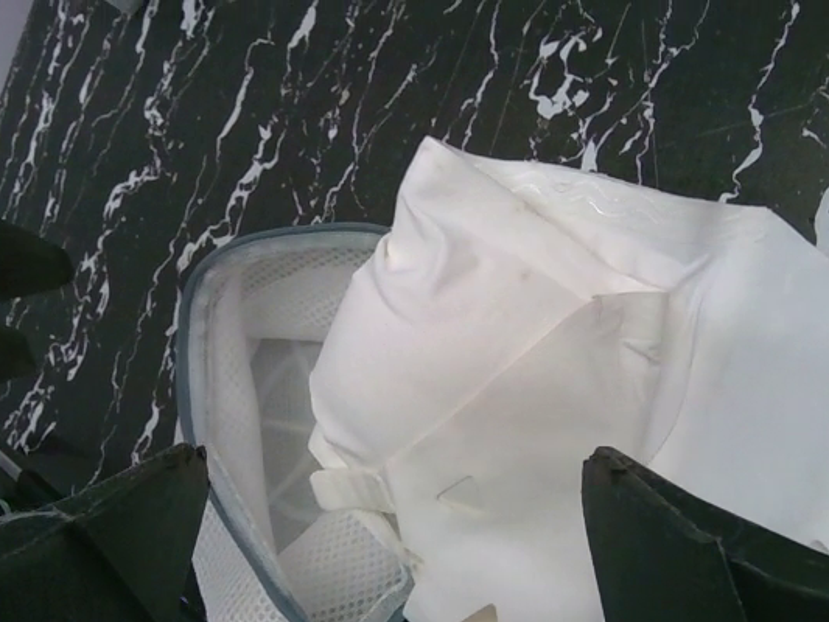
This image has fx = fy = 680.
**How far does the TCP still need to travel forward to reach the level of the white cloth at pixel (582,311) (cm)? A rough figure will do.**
8

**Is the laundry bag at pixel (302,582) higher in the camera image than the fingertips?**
no

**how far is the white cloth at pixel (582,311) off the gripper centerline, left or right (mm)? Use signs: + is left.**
-63

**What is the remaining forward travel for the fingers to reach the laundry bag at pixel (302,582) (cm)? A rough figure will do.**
3

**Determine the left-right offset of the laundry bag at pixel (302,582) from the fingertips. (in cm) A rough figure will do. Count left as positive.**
4

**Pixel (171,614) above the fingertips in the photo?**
no

